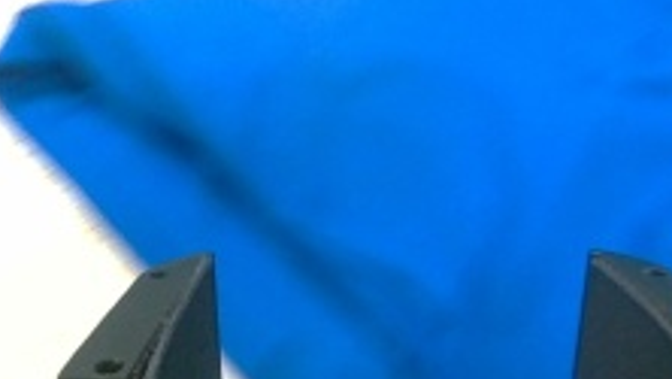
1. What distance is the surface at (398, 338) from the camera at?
13.6 centimeters
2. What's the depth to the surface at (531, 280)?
15.0 centimeters
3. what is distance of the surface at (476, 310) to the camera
14.3 centimeters
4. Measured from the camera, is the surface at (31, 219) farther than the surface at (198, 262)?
Yep
